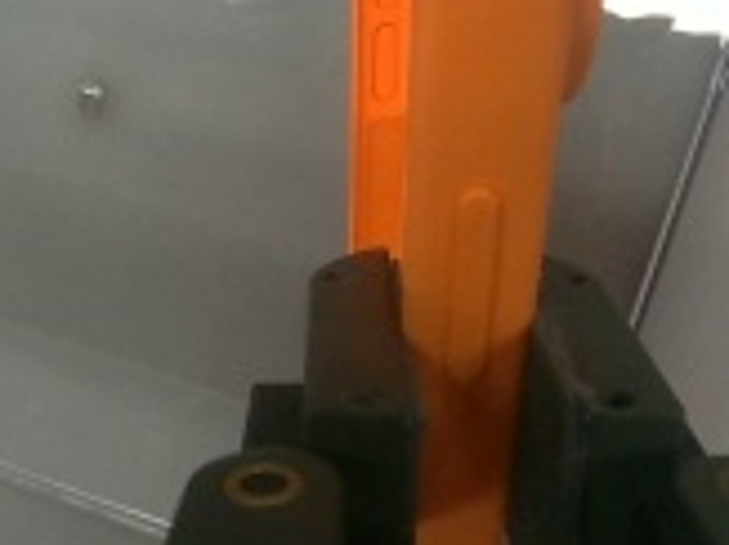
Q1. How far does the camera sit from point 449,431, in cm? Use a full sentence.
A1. Point 449,431 is at a depth of 8.8 centimetres.

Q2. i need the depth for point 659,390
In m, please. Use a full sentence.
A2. From the lens, point 659,390 is about 0.078 metres away.

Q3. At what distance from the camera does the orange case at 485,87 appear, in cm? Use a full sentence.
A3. From the viewpoint of this photo, the orange case at 485,87 is 7.4 centimetres away.

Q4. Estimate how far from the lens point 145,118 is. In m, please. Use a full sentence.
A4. Looking through the camera, point 145,118 is about 0.192 metres away.

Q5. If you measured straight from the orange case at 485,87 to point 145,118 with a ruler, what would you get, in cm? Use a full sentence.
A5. The orange case at 485,87 and point 145,118 sit about 13.0 centimetres from each other.

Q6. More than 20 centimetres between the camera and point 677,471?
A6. no

